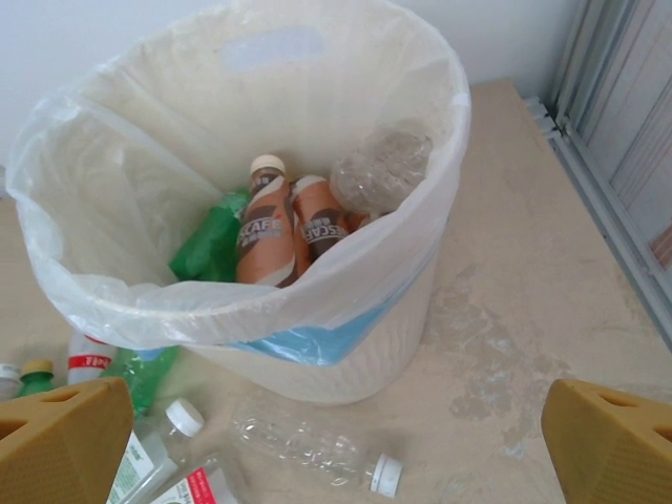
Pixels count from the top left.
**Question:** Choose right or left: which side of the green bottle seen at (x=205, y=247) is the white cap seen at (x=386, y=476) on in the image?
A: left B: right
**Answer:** B

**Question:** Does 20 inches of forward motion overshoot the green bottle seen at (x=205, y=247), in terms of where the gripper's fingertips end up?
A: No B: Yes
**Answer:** B

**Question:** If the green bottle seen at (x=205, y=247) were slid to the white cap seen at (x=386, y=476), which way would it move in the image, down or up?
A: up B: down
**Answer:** B

